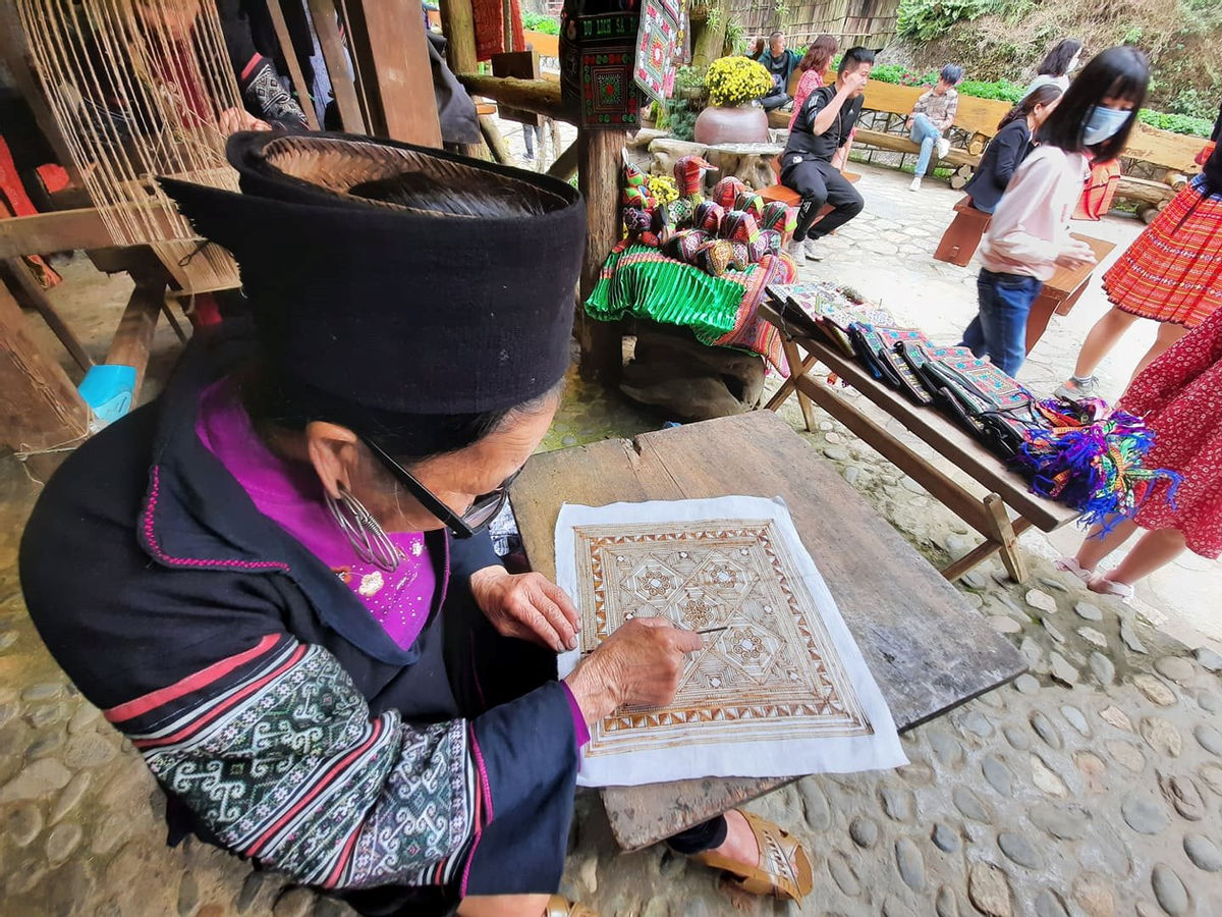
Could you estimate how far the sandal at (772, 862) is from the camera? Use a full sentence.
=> Measured from the camera, the sandal at (772, 862) is 0.915m away.
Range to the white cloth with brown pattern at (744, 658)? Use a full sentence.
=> Looking through the camera, the white cloth with brown pattern at (744, 658) is about 0.699m away.
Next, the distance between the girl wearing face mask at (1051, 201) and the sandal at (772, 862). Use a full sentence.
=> Going straight from the girl wearing face mask at (1051, 201) to the sandal at (772, 862) covers 1.620m.
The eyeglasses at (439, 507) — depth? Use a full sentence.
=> The picture puts the eyeglasses at (439, 507) at a depth of 0.562m.
